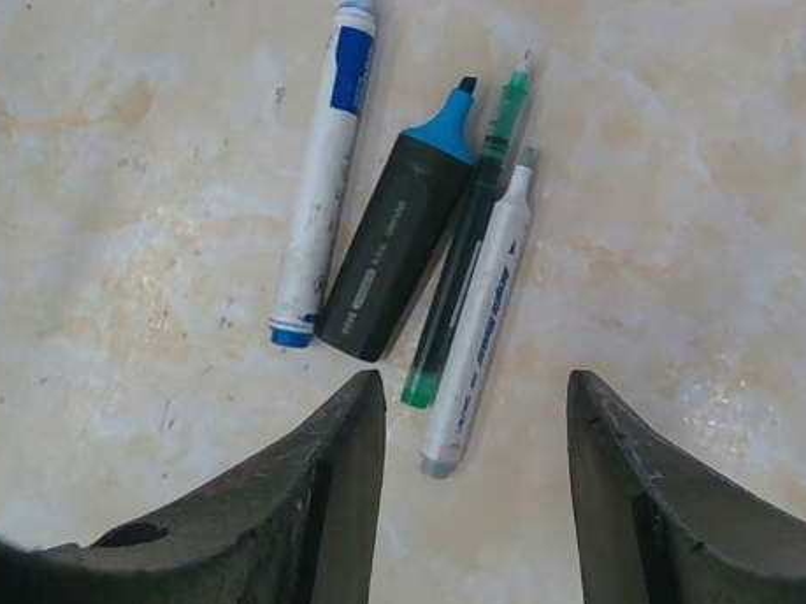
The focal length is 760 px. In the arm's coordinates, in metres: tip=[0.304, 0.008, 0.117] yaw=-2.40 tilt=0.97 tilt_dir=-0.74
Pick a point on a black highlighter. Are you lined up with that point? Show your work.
Black highlighter: pixel (427, 171)
Spot straight below the gripper: (524, 373)
Gap right in the image ≈ -0.029 m
Gap up in the image ≈ 0.065 m
Image right, in the arm's axes = (cos(yaw), sin(yaw)) = (cos(-2.40), sin(-2.40)) = (-0.737, -0.675)
Image up, in the arm's axes = (-sin(yaw), cos(yaw)) = (0.675, -0.737)
Move = gap right · image right + gap up · image up = -0.029 · (-0.737, -0.675) + 0.065 · (0.675, -0.737) = (0.065, -0.028) m
Goal = tip + move = (0.304, 0.008) + (0.065, -0.028) = (0.369, -0.020) m
Length of the move = √(0.065² + (-0.028)²) = 0.071 m
Lined up (within 0.02 m)? 0.071 ≥ 0.02, so no
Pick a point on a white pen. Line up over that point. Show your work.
White pen: pixel (494, 273)
Spot straight below the gripper: (524, 373)
Gap right in the image ≈ -0.008 m
Gap up in the image ≈ 0.032 m
Image right, in the arm's axes = (cos(yaw), sin(yaw)) = (cos(-2.40), sin(-2.40)) = (-0.737, -0.675)
Image up, in the arm's axes = (-sin(yaw), cos(yaw)) = (0.675, -0.737)
Move = gap right · image right + gap up · image up = -0.008 · (-0.737, -0.675) + 0.032 · (0.675, -0.737) = (0.027, -0.018) m
Goal = tip + move = (0.304, 0.008) + (0.027, -0.018) = (0.331, -0.010) m
Length of the move = √(0.027² + (-0.018)²) = 0.032 m
Lined up already (within 0.02 m)? 0.032 ≥ 0.02, so no
